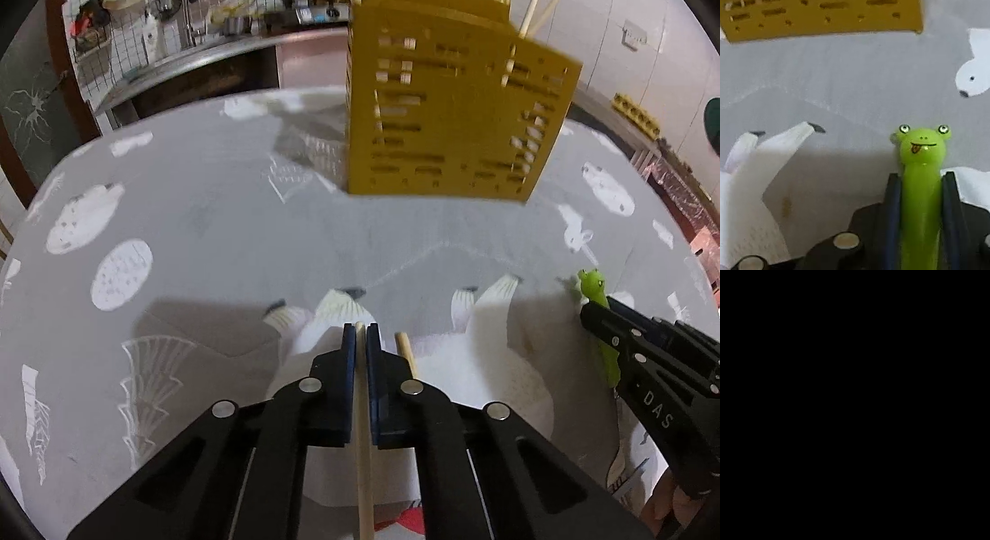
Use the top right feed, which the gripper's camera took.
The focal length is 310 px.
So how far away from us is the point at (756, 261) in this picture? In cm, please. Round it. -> 8 cm
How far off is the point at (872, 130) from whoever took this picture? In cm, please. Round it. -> 16 cm
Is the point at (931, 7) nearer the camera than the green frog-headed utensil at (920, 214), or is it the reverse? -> the green frog-headed utensil at (920, 214)
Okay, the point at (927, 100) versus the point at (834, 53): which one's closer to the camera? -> the point at (927, 100)
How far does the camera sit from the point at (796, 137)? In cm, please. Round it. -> 16 cm
